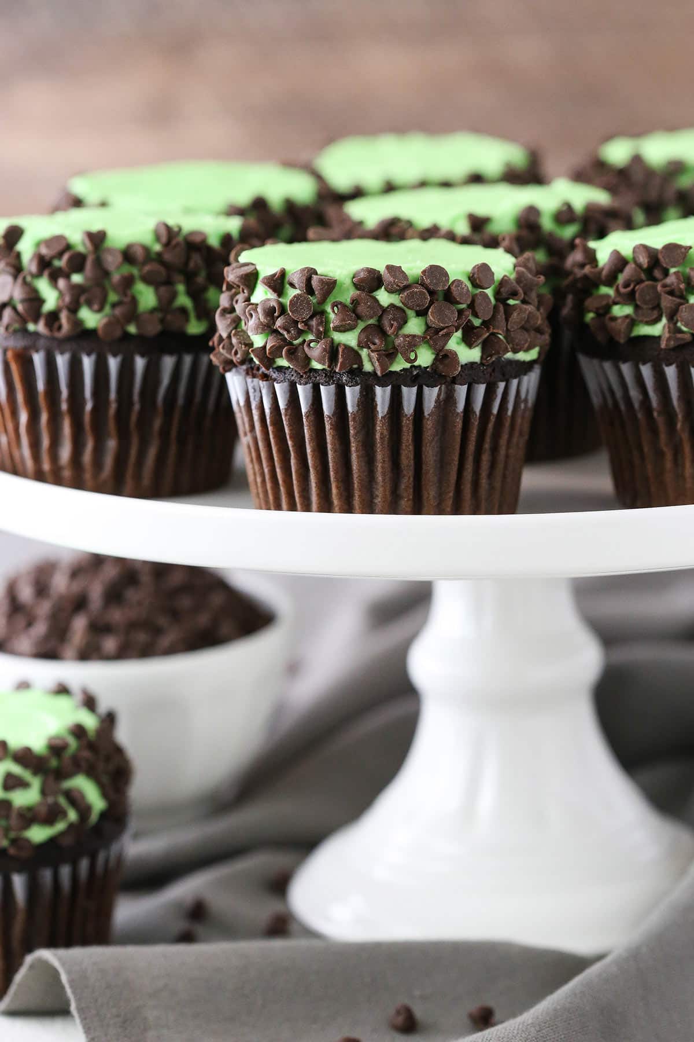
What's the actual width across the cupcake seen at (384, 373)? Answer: ~0.068 m
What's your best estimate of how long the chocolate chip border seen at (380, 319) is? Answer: ~0.068 m
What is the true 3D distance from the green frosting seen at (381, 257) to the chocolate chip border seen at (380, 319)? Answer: ~0.021 m
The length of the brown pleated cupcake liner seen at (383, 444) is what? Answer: ~0.061 m
